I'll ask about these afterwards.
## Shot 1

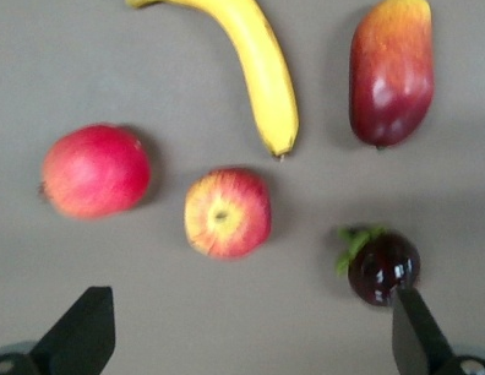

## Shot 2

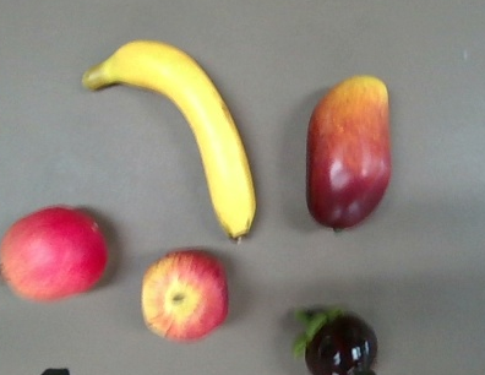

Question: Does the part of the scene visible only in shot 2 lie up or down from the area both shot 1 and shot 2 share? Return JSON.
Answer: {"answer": "up"}

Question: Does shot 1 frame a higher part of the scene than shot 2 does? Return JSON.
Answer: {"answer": "no"}

